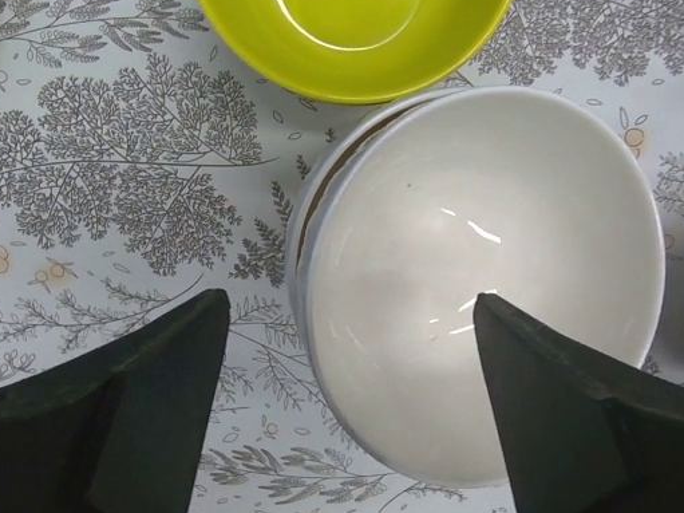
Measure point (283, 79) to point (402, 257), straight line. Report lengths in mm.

About 77 millimeters

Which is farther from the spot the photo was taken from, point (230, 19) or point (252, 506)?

Point (252, 506)

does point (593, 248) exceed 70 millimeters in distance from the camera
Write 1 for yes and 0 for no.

1

